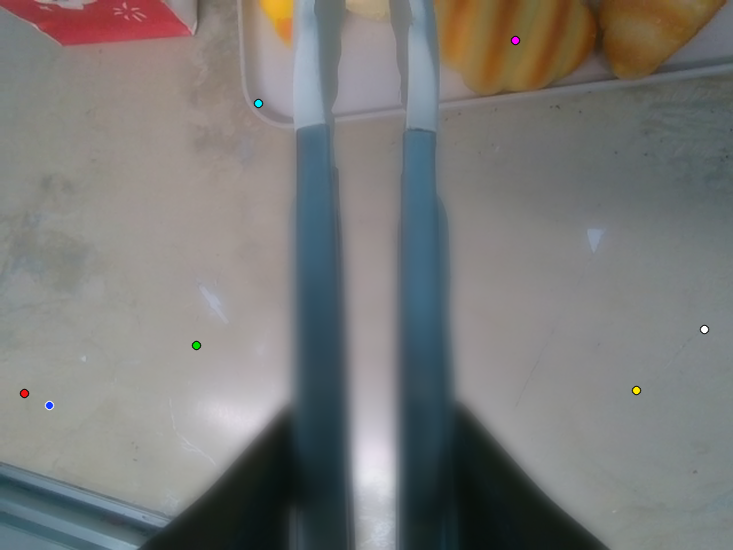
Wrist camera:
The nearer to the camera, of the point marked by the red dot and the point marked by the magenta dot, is the point marked by the magenta dot.
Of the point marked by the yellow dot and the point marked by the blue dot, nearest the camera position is the point marked by the yellow dot.
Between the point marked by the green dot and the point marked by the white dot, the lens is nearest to the point marked by the white dot.
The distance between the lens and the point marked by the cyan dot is 286 millimetres.
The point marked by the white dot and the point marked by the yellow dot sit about 50 millimetres from each other.
